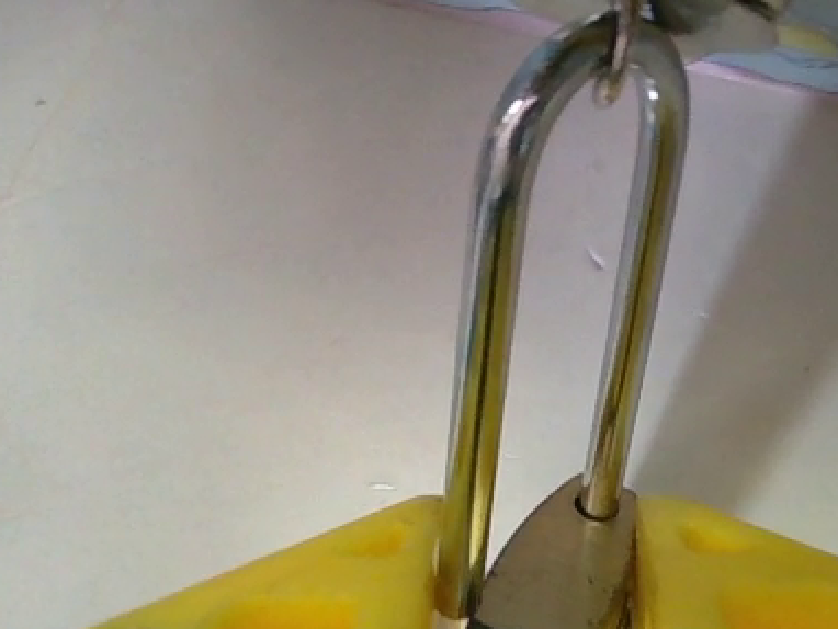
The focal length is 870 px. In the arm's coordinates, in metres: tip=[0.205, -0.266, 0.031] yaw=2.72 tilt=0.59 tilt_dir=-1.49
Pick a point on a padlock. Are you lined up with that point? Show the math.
Padlock: at (562, 608)
Where the gripper would land: (544, 543)
Offset right in the image ≈ 0.006 m
Offset up in the image ≈ -0.003 m
Image right, in the arm's axes = (cos(yaw), sin(yaw)) = (cos(2.72), sin(2.72)) = (-0.912, 0.409)
Image up, in the arm's axes = (-sin(yaw), cos(yaw)) = (-0.409, -0.912)
Move = offset right × image right + offset up × image up = 0.006 × (-0.912, 0.409) + (-0.003) × (-0.409, -0.912) = (-0.004, 0.005) m
New position = tip + move = (0.205, -0.266) + (-0.004, 0.005) = (0.201, -0.261) m
Distance to move = √((-0.004)² + 0.005²) = 0.006 m
Lined up (within 0.02 m)? 0.006 < 0.02, so yes
